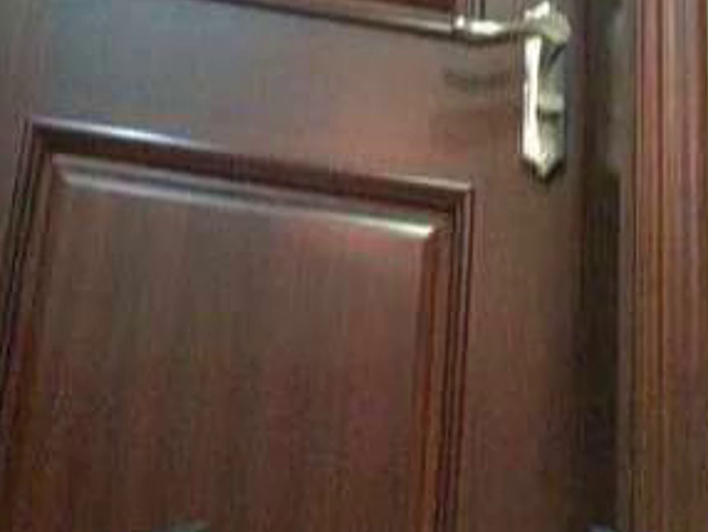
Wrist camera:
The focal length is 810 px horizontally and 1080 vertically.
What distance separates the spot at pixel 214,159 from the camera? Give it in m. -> 0.80 m
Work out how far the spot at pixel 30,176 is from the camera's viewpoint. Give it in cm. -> 78 cm
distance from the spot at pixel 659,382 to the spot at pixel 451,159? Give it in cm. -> 27 cm
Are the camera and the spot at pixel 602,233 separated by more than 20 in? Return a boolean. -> True
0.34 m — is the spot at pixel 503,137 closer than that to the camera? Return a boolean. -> False
